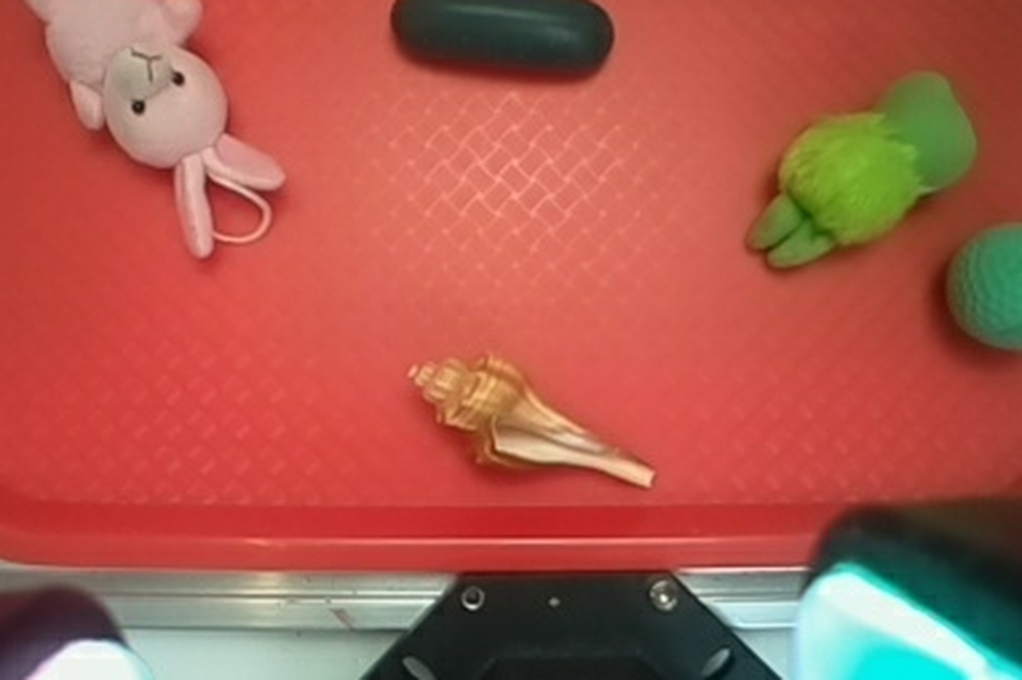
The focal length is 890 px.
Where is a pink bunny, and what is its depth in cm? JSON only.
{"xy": [145, 84], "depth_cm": 25.7}
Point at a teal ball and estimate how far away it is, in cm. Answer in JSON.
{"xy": [1015, 287], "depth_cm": 26.3}
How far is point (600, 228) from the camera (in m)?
0.292
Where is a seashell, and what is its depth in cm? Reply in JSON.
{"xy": [528, 418], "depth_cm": 27.0}
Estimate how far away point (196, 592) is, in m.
0.283
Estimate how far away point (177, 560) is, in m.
0.272
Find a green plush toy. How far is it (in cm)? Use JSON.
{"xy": [862, 170], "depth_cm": 26.4}
